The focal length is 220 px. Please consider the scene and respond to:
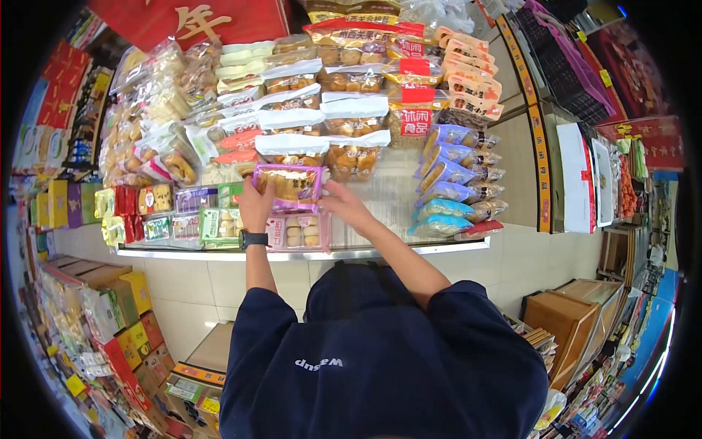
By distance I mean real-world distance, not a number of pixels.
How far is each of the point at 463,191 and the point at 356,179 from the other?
1.027ft

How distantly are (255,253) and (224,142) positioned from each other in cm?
34.9

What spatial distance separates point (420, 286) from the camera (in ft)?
1.411

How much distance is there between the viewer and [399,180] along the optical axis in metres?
0.706

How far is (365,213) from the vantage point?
1.471ft

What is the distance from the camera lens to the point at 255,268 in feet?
1.365

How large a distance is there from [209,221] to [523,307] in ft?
8.566

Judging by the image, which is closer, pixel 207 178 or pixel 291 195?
pixel 291 195

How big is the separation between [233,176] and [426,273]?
2.189 ft

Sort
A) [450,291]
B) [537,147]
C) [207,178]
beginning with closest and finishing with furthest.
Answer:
[450,291] → [207,178] → [537,147]

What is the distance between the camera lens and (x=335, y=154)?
0.575 metres

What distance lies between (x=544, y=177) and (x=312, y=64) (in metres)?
1.181

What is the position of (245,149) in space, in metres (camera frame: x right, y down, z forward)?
(-0.285, -0.210, 0.551)

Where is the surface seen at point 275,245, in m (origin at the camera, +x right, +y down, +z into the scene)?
(-0.187, 0.053, 0.554)

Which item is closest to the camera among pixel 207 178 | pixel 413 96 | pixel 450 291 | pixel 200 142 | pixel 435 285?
pixel 450 291

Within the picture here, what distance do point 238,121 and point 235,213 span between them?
0.257 m

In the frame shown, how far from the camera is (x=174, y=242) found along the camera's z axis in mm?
666

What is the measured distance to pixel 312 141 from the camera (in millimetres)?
512

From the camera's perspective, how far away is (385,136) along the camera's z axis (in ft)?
1.750

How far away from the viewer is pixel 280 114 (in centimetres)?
50.6

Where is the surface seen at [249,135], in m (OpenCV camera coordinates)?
(-0.269, -0.243, 0.535)

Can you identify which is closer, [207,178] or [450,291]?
[450,291]
